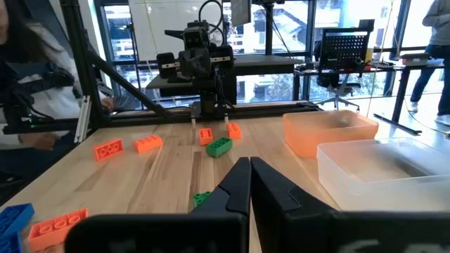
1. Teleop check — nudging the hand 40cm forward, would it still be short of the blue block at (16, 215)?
no
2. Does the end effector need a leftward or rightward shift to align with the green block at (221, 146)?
left
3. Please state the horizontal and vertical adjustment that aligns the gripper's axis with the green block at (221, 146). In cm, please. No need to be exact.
3cm to the left, 17cm down
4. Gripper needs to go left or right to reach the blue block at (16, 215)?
left
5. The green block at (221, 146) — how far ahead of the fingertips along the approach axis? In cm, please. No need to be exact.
38cm
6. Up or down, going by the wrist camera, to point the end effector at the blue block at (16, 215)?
down
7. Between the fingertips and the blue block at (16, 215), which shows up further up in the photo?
the fingertips
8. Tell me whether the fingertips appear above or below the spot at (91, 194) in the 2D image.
above
